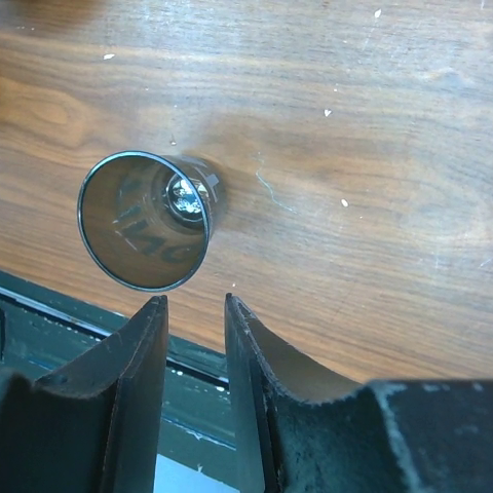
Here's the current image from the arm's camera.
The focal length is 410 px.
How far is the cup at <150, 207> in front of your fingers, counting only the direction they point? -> 140 millimeters or so.
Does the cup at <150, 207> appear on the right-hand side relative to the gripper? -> no
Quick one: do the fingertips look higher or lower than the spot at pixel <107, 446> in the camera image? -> The fingertips are higher in the camera image.
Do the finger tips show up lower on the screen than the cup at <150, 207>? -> Yes.
